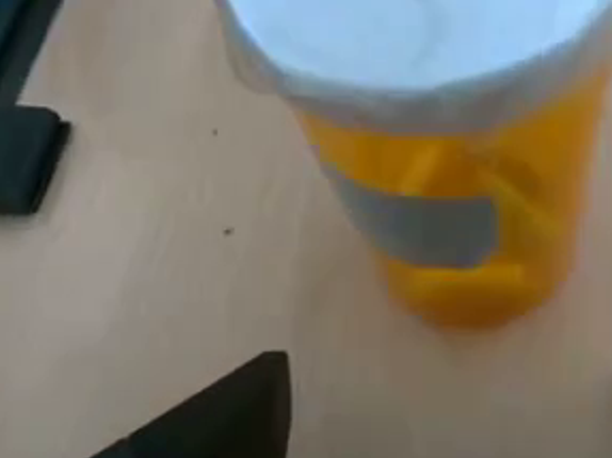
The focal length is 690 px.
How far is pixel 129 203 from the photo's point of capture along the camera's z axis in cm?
16.0

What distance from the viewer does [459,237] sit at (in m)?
0.09

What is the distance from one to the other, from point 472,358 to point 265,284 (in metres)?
0.04

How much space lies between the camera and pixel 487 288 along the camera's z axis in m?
0.11

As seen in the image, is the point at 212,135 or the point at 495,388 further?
the point at 212,135

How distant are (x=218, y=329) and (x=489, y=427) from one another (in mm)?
55

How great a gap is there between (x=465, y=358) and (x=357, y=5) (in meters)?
0.07

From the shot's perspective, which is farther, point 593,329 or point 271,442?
point 593,329

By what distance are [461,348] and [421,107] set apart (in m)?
0.07

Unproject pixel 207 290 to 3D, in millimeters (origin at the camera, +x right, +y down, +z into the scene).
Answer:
(-19, 13, 142)

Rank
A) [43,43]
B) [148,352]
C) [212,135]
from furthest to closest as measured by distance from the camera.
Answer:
1. [43,43]
2. [212,135]
3. [148,352]

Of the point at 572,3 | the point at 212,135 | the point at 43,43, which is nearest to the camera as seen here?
the point at 572,3

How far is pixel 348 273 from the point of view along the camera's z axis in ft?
0.44

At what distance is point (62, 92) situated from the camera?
0.610 feet

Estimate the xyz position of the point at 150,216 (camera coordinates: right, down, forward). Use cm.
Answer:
(-3.3, -0.3, 15.7)

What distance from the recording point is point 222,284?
5.60 inches

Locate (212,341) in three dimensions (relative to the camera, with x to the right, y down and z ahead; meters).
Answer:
(-0.018, 0.022, 0.136)

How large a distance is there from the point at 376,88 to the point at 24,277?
116 mm

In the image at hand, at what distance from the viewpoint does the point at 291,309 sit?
135 millimetres

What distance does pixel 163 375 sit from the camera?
0.14 metres

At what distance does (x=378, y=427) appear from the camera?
0.388 feet

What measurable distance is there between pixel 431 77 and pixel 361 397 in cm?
7.2

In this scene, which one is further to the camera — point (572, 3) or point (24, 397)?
point (24, 397)
